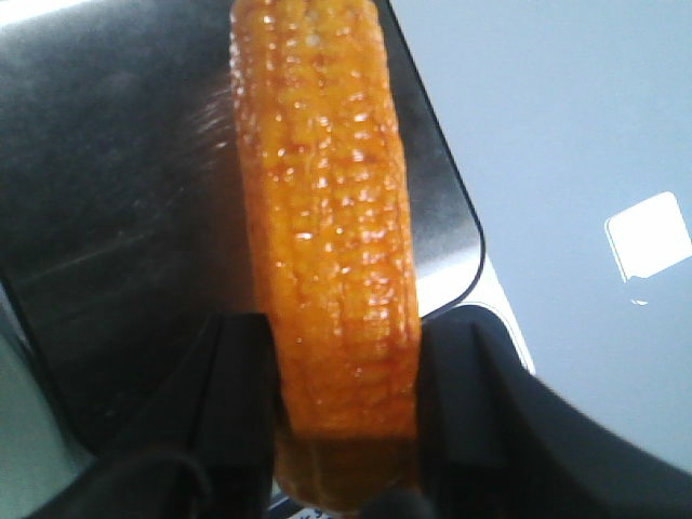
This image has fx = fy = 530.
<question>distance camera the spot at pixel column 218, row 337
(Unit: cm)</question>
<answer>That's 10 cm.</answer>
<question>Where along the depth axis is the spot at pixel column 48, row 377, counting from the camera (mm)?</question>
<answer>The camera is 139 mm from the spot at pixel column 48, row 377.</answer>
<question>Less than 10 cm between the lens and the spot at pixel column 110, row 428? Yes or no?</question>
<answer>No.</answer>
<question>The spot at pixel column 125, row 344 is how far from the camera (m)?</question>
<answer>Close to 0.14 m.</answer>
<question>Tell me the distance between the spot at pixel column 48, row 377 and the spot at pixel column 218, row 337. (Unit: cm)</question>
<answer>I get 7 cm.</answer>
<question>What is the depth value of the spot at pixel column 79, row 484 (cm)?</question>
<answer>I'd estimate 7 cm.</answer>
